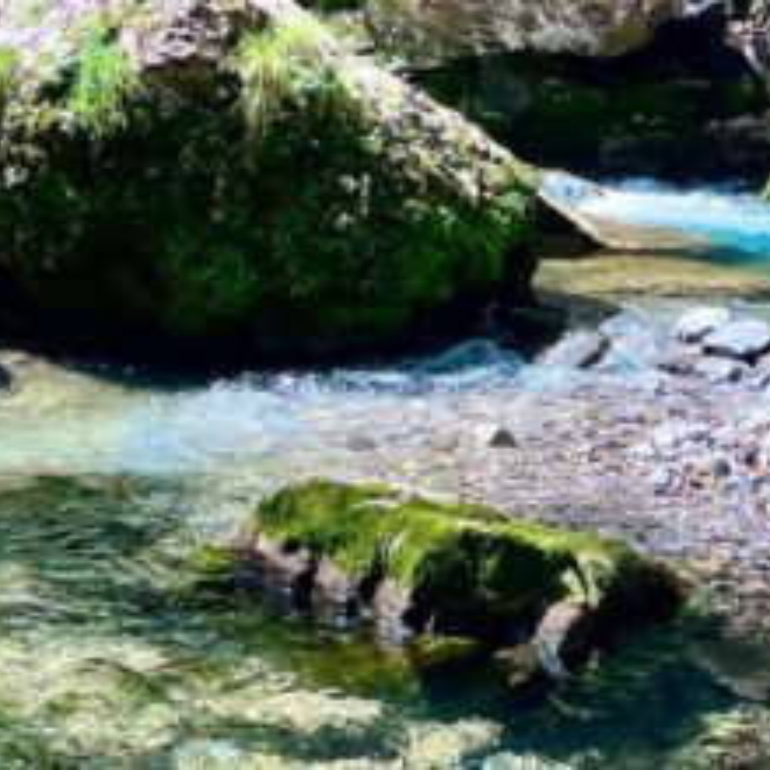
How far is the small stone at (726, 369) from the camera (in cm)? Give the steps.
Edges: (694, 369), (751, 369)
Real size ≈ 38.1 cm
Apparent size = 751 - 694 = 57 px
Focal length ≈ 1710 px
Distance = focal length * real size / apparent size = 1710 * 38.1 / 57 = 1143.0 cm
